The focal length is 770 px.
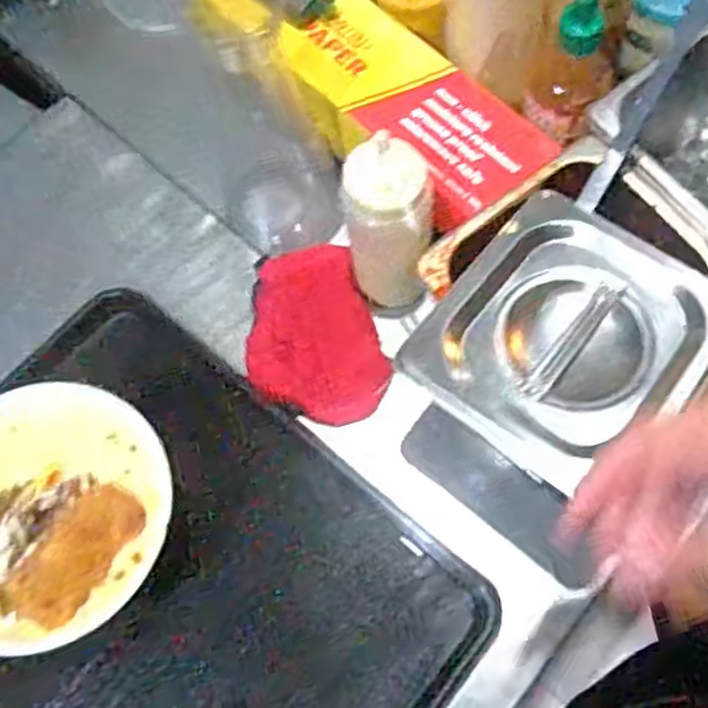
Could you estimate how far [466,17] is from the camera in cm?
59.1

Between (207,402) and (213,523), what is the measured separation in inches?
3.73

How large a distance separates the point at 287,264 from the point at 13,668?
13.78 inches

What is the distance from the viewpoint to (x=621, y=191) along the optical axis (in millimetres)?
520

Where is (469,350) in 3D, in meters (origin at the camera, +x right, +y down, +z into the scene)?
(0.074, -0.003, 0.481)

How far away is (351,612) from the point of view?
57.4cm

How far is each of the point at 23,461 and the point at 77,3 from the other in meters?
0.50

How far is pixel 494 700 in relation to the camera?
1.809 feet

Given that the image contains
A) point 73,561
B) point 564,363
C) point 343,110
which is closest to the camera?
point 564,363

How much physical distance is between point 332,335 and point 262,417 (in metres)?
0.09

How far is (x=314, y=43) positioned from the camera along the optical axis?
63.7 centimetres

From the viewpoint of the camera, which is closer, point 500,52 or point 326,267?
point 500,52

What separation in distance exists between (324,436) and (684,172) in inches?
15.98

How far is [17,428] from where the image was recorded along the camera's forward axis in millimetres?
595

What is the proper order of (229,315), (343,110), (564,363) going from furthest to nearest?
1. (229,315)
2. (343,110)
3. (564,363)

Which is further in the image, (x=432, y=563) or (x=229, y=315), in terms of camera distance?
(x=229, y=315)

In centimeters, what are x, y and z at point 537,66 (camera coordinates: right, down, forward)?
(14.6, -22.7, 58.9)

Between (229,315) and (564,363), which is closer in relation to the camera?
(564,363)

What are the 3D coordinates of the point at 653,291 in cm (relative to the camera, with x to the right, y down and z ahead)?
(19.8, -4.1, 48.5)

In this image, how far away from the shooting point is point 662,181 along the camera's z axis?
524mm

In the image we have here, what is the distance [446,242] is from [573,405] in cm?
14.0

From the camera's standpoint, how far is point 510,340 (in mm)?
482

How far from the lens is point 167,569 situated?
55.3cm
